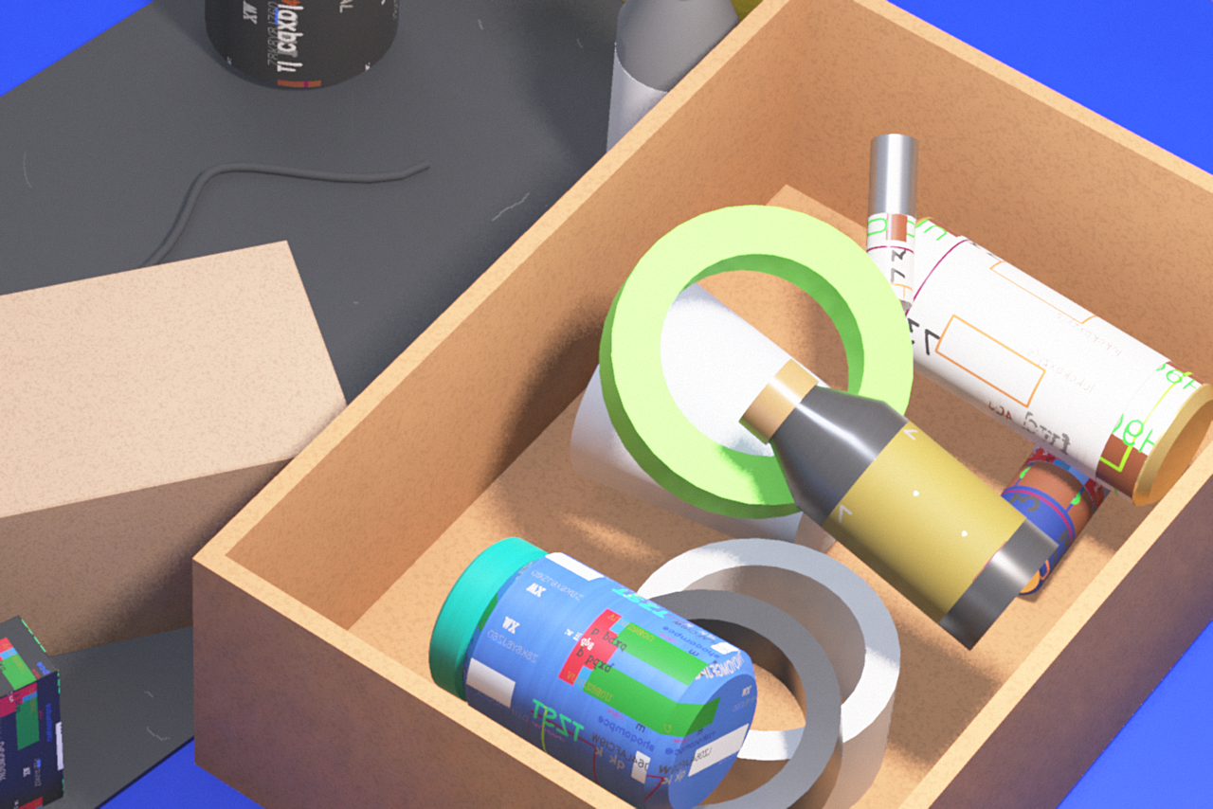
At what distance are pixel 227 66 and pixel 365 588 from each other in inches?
11.52

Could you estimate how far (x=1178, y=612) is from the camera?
1.81 m

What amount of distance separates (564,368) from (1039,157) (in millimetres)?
199

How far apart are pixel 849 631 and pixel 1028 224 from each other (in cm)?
20.8

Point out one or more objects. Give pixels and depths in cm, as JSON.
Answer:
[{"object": "bottle", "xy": [898, 501], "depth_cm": 172.5}, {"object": "battery", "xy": [894, 210], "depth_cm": 183.3}]

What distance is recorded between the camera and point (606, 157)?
1832mm

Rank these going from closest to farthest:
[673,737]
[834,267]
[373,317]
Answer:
[673,737], [834,267], [373,317]

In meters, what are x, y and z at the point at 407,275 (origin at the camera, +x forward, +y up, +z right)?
(1.949, 0.051, -0.079)

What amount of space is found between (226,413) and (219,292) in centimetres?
5.9

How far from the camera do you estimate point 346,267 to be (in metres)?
1.95

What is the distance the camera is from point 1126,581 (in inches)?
67.74

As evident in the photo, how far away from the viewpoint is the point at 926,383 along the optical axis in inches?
75.74

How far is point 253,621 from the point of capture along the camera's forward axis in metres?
1.70

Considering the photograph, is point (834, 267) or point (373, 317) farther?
point (373, 317)

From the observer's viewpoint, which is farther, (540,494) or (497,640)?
(540,494)

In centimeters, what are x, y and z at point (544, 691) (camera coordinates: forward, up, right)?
(166.9, -9.7, -2.1)

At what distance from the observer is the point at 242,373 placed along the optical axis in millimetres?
1795

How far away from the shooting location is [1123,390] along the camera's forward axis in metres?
1.82
